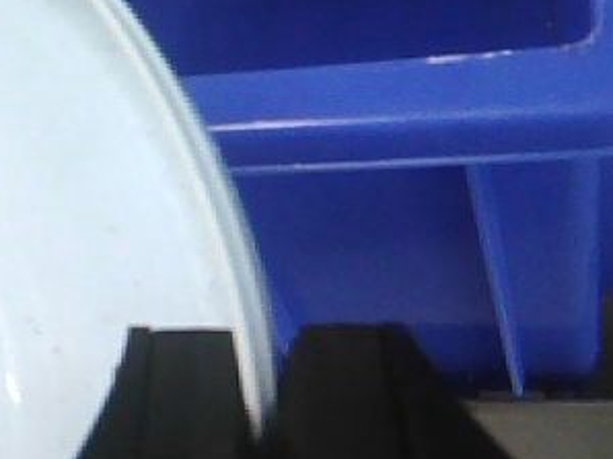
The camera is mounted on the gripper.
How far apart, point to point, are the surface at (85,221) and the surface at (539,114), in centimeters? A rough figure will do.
About 9 centimeters
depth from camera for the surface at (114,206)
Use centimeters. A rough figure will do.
About 14 centimeters
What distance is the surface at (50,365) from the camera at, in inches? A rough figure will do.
About 6 inches
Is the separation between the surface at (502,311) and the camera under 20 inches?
Yes
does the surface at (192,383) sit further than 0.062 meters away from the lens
Yes
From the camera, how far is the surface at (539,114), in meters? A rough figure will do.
About 0.19 meters
